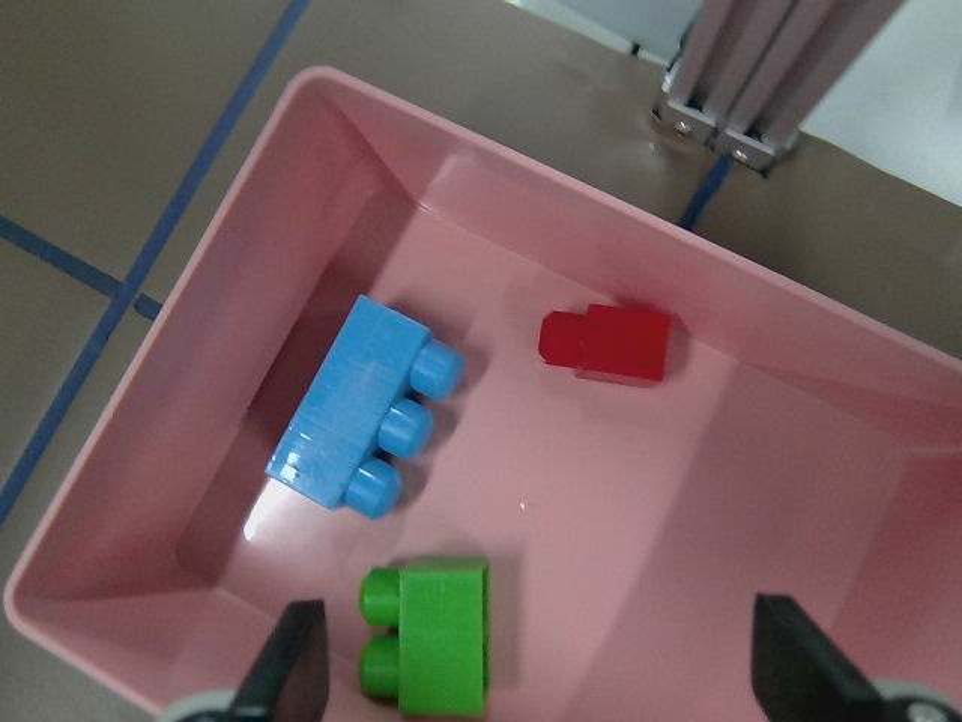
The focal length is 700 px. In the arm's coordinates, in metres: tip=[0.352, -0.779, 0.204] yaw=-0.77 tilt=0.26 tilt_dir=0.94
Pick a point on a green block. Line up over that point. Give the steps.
Green block: pixel (429, 665)
Spot straight below the gripper: (524, 528)
Gap right in the image ≈ -0.046 m
Gap up in the image ≈ -0.057 m
Image right, in the arm's axes = (cos(yaw), sin(yaw)) = (cos(-0.77), sin(-0.77)) = (0.718, -0.696)
Image up, in the arm's axes = (-sin(yaw), cos(yaw)) = (0.696, 0.718)
Move = gap right * image right + gap up * image up = -0.046 * (0.718, -0.696) + (-0.057) * (0.696, 0.718) = (-0.073, -0.009) m
New position = tip + move = (0.352, -0.779) + (-0.073, -0.009) = (0.279, -0.788) m
Length of the move = sqrt((-0.073)^2 + (-0.009)^2) = 0.074 m
Lined up to begin with (within 0.02 m)? 0.074 >= 0.02, so no
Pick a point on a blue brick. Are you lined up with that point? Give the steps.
Blue brick: pixel (355, 414)
Spot straight below the gripper: (524, 528)
Gap right in the image ≈ -0.080 m
Gap up in the image ≈ 0.059 m
Image right, in the arm's axes = (cos(yaw), sin(yaw)) = (cos(-0.77), sin(-0.77)) = (0.718, -0.696)
Image up, in the arm's axes = (-sin(yaw), cos(yaw)) = (0.696, 0.718)
Move = gap right * image right + gap up * image up = -0.080 * (0.718, -0.696) + 0.059 * (0.696, 0.718) = (-0.016, 0.098) m
New position = tip + move = (0.352, -0.779) + (-0.016, 0.098) = (0.336, -0.681) m
Length of the move = sqrt((-0.016)^2 + 0.098^2) = 0.099 m
Lined up (within 0.02 m)? 0.099 >= 0.02, so no
